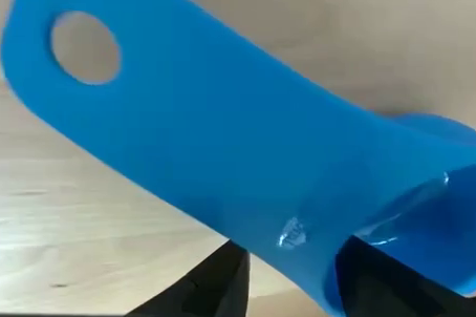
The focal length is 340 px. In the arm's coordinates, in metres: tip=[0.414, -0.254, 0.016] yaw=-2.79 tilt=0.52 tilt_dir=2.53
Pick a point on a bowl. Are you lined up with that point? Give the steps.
Bowl: pixel (304, 256)
Going straight down, the gripper lands at: (291, 245)
Offset right in the picture: about -0.005 m (measured parallel to the ground, though from here the point appears right of the landing spot)
Offset up in the picture: about 0.021 m (measured parallel to the ground, though from here the point appears below the landing spot)
Picture right, in the arm's axes = (cos(yaw), sin(yaw)) = (cos(-2.79), sin(-2.79)) = (-0.939, -0.344)
Picture up, in the arm's axes = (-sin(yaw), cos(yaw)) = (0.344, -0.939)
Move = offset right * picture right + offset up * picture up = -0.005 * (-0.939, -0.344) + 0.021 * (0.344, -0.939) = (0.012, -0.018) m
Target = tip + move = (0.414, -0.254) + (0.012, -0.018) = (0.426, -0.272) m
Length of the move = sqrt(0.012^2 + (-0.018)^2) = 0.022 m
Lined up (within 0.02 m)? 0.022 >= 0.02, so no
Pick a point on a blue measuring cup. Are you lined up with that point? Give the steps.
Blue measuring cup: pixel (267, 151)
Going straight down, the gripper lands at: (291, 245)
Offset right in the picture: about -0.012 m
Offset up in the picture: about 0.050 m
Picture right, in the arm's axes = (cos(yaw), sin(yaw)) = (cos(-2.79), sin(-2.79)) = (-0.939, -0.344)
Picture up, in the arm's axes = (-sin(yaw), cos(yaw)) = (0.344, -0.939)
Move = offset right * picture right + offset up * picture up = -0.012 * (-0.939, -0.344) + 0.050 * (0.344, -0.939) = (0.028, -0.043) m
Target = tip + move = (0.414, -0.254) + (0.028, -0.043) = (0.442, -0.297) m
Length of the move = sqrt(0.028^2 + (-0.043)^2) = 0.051 m
Lined up (within 0.02 m)? 0.051 >= 0.02, so no
